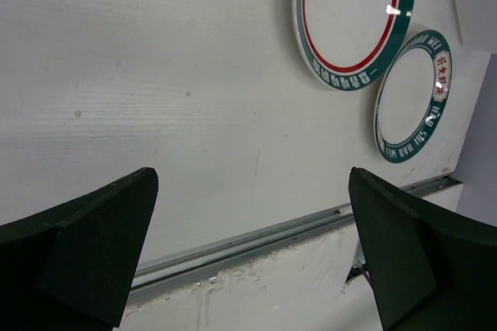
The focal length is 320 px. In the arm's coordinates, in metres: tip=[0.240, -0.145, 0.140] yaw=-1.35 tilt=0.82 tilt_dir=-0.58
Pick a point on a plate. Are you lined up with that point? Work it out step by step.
Plate: pixel (414, 89)
Going straight down, the gripper lands at: (150, 112)
Error right in the picture ~ 0.403 m
Error up in the picture ~ -0.033 m, ignoring height (the point only appears above the landing spot because of the viewpoint)
Picture right, in the arm's axes = (cos(yaw), sin(yaw)) = (cos(-1.35), sin(-1.35)) = (0.219, -0.976)
Picture up, in the arm's axes = (-sin(yaw), cos(yaw)) = (0.976, 0.219)
Move = error right * picture right + error up * picture up = 0.403 * (0.219, -0.976) + (-0.033) * (0.976, 0.219) = (0.056, -0.401) m
New position = tip + move = (0.240, -0.145) + (0.056, -0.401) = (0.296, -0.546) m
Distance to move = sqrt(0.056**2 + (-0.401)**2) = 0.405 m
Lined up (within 0.02 m)? 0.405 >= 0.02, so no
